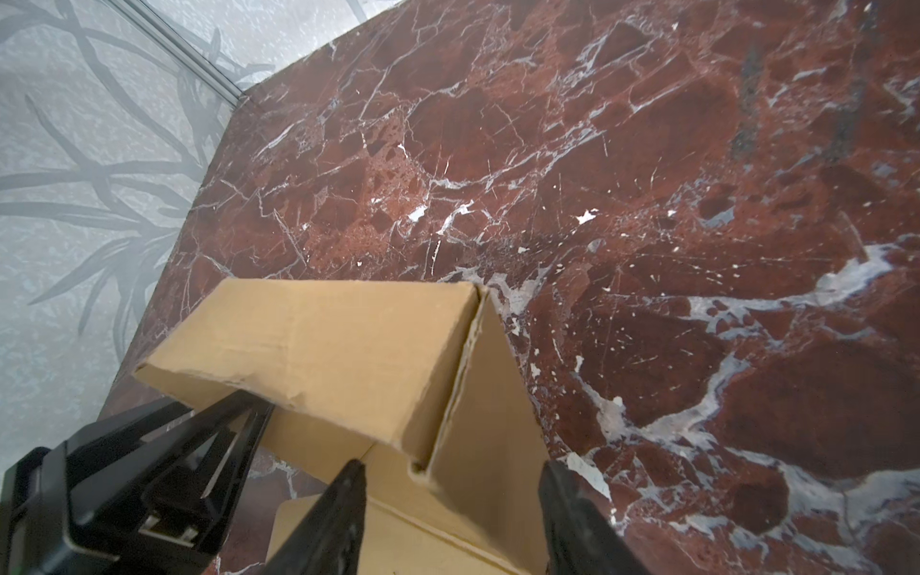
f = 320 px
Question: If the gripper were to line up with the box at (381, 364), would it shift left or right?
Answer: left

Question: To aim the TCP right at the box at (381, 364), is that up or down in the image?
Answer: up

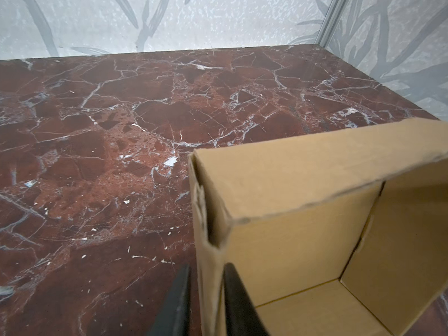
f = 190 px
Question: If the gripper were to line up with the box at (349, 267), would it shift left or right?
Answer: right

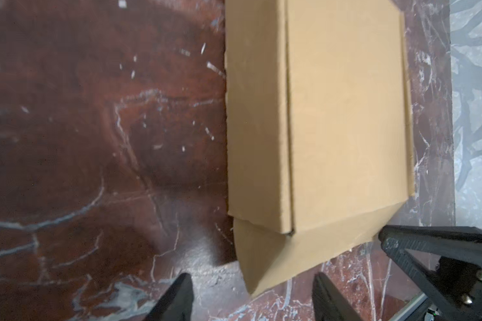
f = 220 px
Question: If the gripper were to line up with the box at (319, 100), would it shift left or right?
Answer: right

